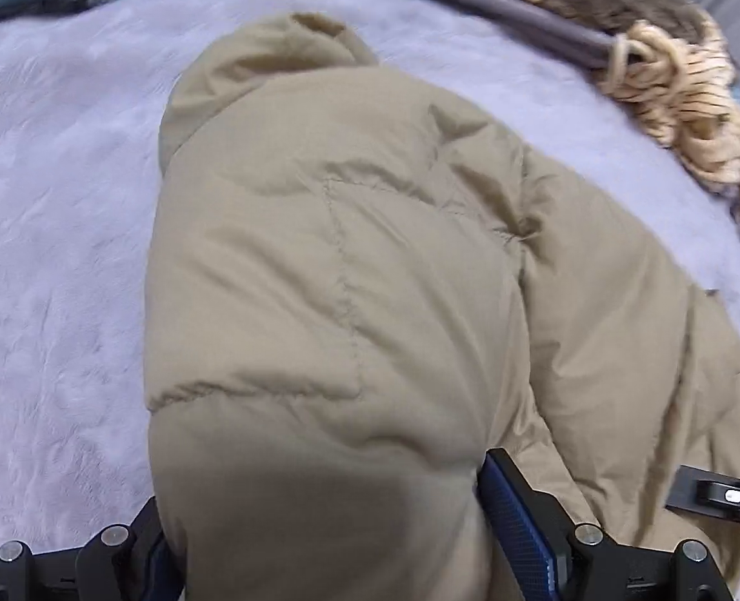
In this image, the depth of pixel (588, 149) is roughly 14 inches.
Pixel (126, 137) is at a depth of 7 inches.
A string stretched from pixel (29, 424) to pixel (450, 333) would measure 8 inches.
